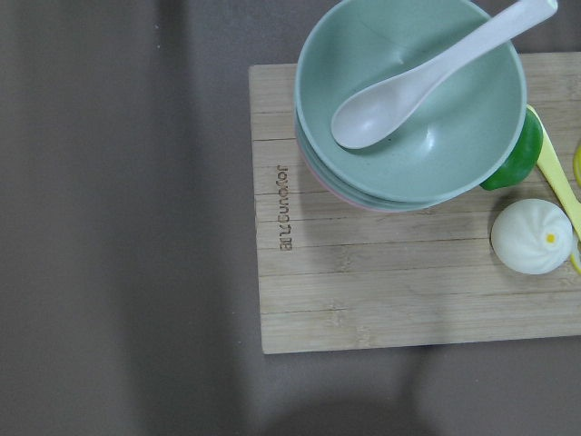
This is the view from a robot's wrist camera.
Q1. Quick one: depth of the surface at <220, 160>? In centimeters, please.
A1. Approximately 35.7 centimeters

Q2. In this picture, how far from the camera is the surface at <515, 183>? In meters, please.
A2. Approximately 0.321 meters

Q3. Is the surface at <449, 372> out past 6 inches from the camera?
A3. Yes

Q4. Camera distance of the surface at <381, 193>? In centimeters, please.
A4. Approximately 23.6 centimeters

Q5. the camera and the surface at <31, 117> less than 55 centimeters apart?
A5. Yes

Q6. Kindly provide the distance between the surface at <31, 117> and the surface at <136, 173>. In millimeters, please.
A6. Approximately 102 millimeters

